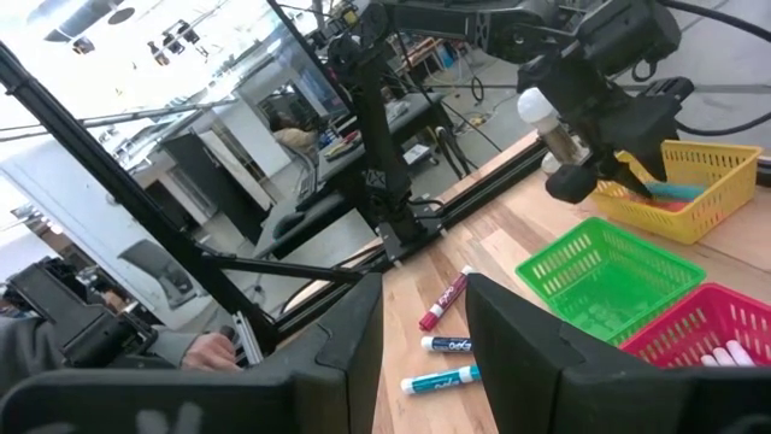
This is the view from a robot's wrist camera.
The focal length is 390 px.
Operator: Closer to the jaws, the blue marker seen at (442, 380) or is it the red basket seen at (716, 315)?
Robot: The red basket
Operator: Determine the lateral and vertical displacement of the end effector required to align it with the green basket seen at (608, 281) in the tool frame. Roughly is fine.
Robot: 24 cm to the right and 16 cm down
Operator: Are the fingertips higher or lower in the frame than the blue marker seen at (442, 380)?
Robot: Higher
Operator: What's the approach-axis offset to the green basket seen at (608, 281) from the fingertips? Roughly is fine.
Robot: 29 cm
